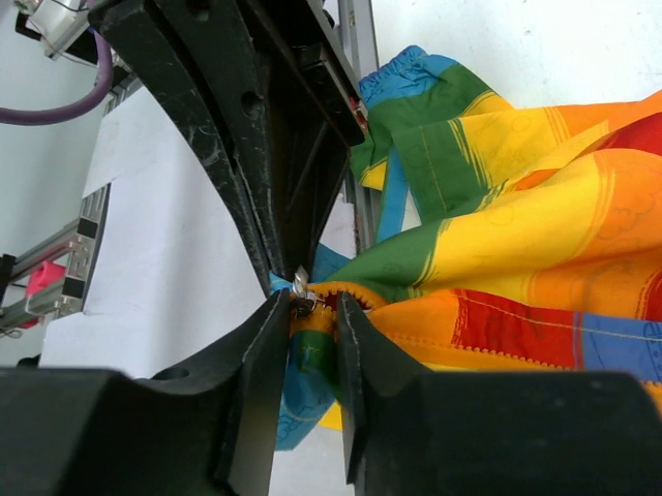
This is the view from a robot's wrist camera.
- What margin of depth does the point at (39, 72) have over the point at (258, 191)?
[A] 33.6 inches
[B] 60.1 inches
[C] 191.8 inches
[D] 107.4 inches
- B
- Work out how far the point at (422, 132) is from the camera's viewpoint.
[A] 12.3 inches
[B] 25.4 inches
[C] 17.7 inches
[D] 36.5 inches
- A
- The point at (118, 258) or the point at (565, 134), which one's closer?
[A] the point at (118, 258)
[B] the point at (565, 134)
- B
